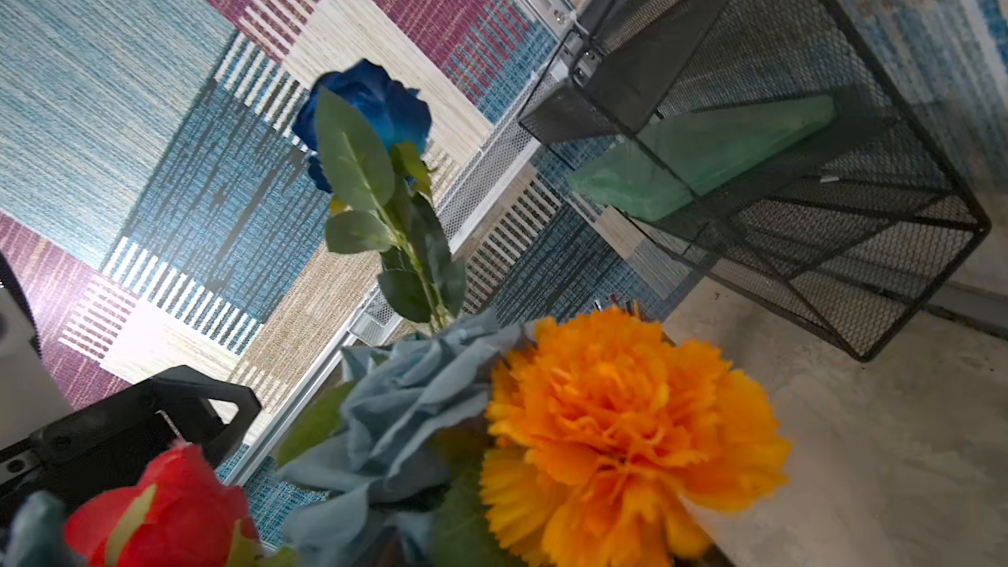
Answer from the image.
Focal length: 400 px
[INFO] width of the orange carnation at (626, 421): 0.06 meters
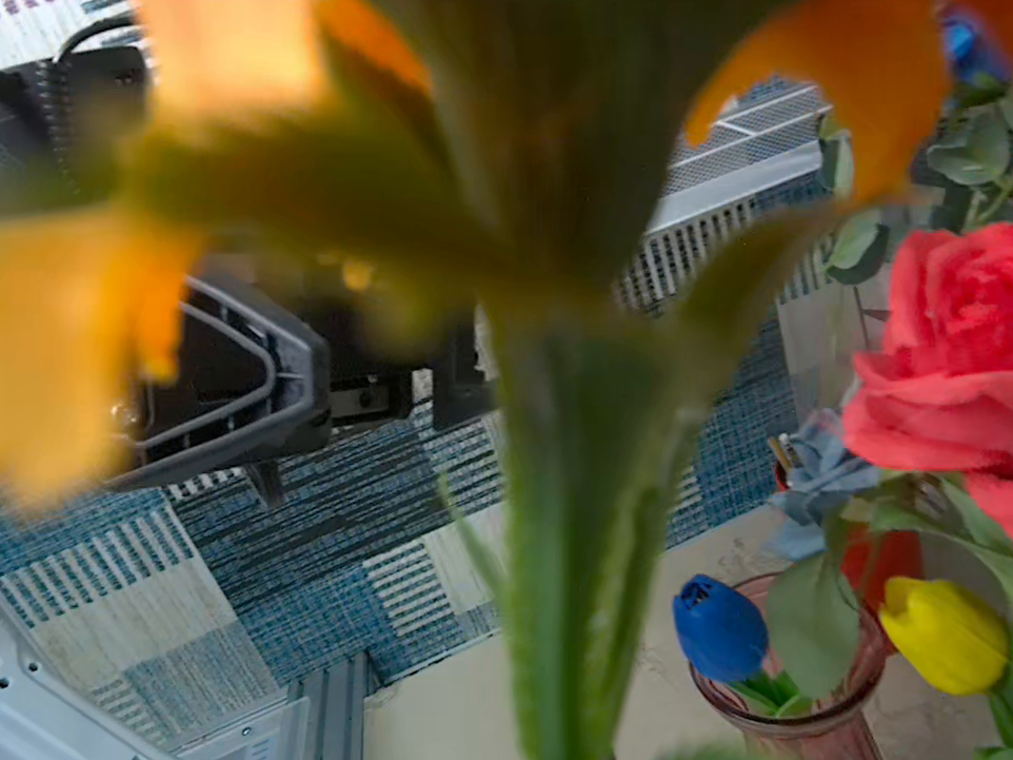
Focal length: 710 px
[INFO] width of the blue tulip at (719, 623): 0.03 meters
